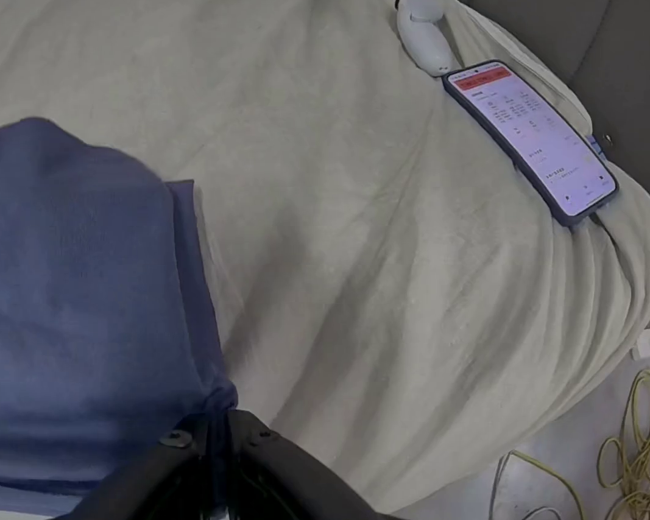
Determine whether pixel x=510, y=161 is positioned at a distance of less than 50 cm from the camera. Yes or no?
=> Yes.
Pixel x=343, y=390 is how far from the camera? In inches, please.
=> 5.4 in.
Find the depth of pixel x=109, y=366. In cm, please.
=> 10.7 cm.
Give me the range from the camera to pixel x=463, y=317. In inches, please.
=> 6.4 in.
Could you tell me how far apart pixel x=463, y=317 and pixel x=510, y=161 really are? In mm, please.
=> 143 mm.
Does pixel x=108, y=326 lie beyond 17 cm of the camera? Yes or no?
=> No.
